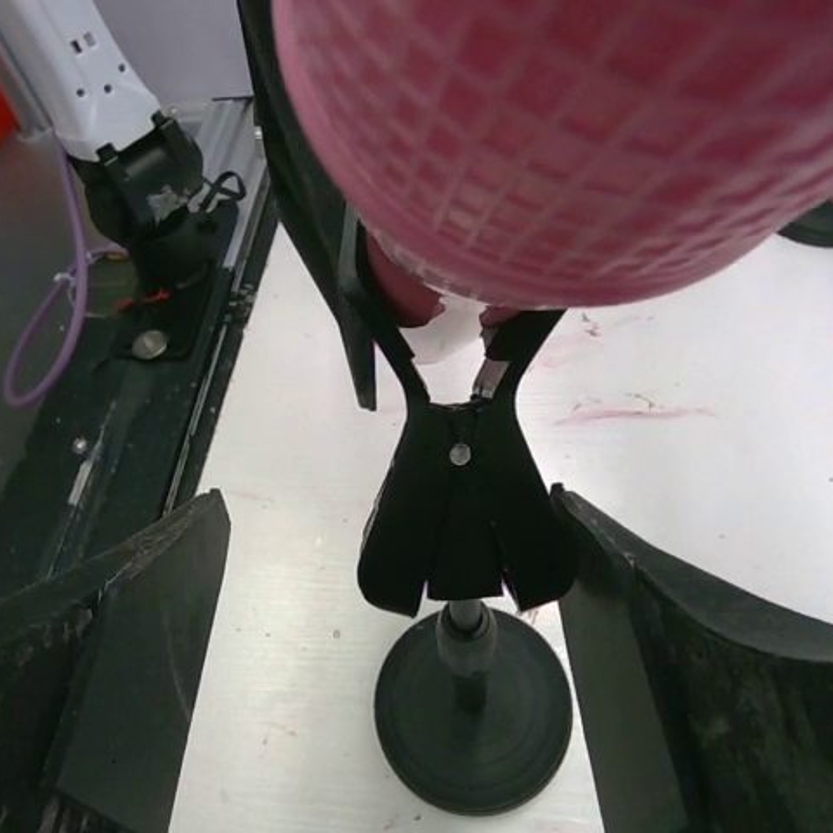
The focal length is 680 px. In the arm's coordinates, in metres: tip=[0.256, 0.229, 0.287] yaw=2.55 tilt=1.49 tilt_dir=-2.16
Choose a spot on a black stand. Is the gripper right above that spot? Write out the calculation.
Black stand: pixel (472, 695)
Spot straight below the gripper: (442, 744)
Gap right in the picture: about 0.017 m
Gap up in the picture: about 0.019 m
Picture right, in the arm's axes = (cos(yaw), sin(yaw)) = (cos(2.55), sin(2.55)) = (-0.830, 0.558)
Picture up, in the arm's axes = (-sin(yaw), cos(yaw)) = (-0.558, -0.830)
Move = gap right * picture right + gap up * picture up = 0.017 * (-0.830, 0.558) + 0.019 * (-0.558, -0.830) = (-0.025, -0.006) m
Goal = tip + move = (0.256, 0.229) + (-0.025, -0.006) = (0.231, 0.223) m
Length of the move = sqrt((-0.025)^2 + (-0.006)^2) = 0.026 m
Lined up (within 0.02 m)? 0.026 >= 0.02, so no
